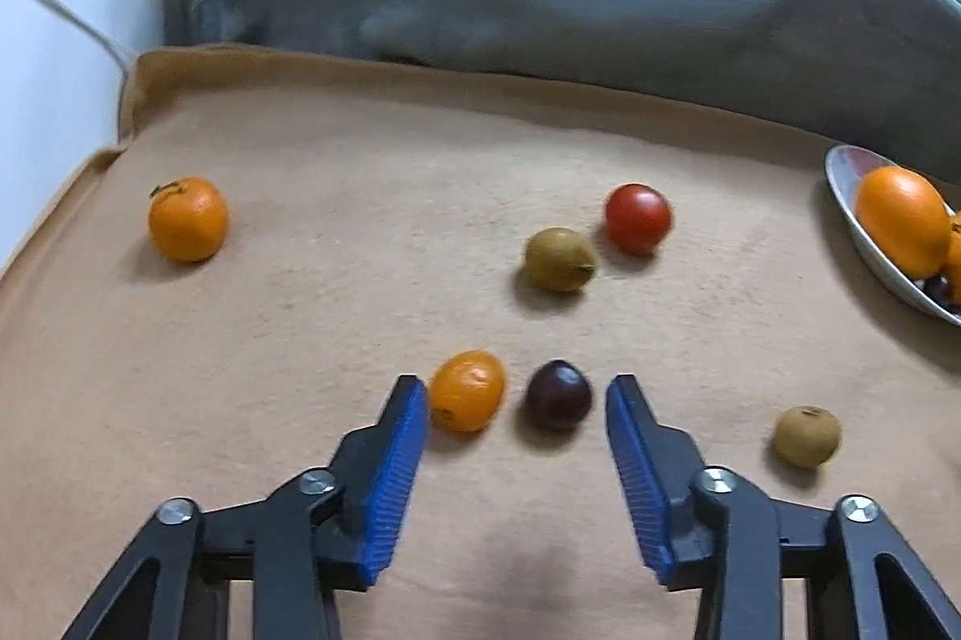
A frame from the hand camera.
Someone sees this photo reflected in a mirror. Which half, right or left, should they look at to find the mandarin seen at (187,219)?
right

If something is placed just left of the mandarin seen at (187,219) in the picture, is it on the side of the mandarin seen at (187,219) that faces the red tomato seen at (636,219)?
no

